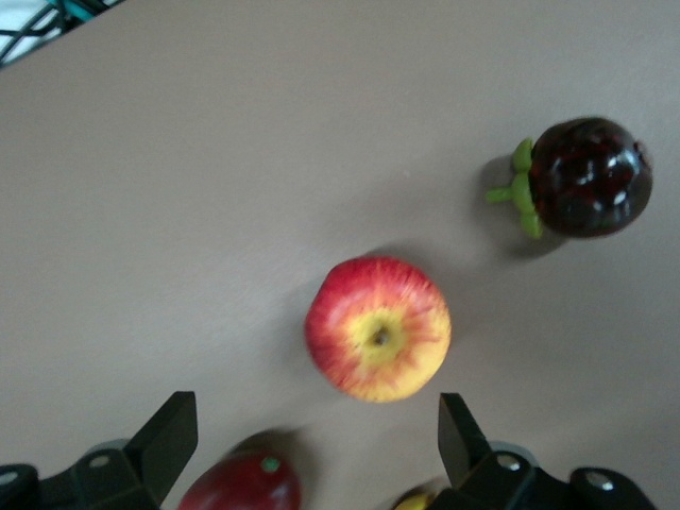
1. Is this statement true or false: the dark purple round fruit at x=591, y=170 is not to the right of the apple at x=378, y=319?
false
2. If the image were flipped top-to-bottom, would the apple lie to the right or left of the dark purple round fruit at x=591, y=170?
left
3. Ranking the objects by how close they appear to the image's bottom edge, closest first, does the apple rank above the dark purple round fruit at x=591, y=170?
yes
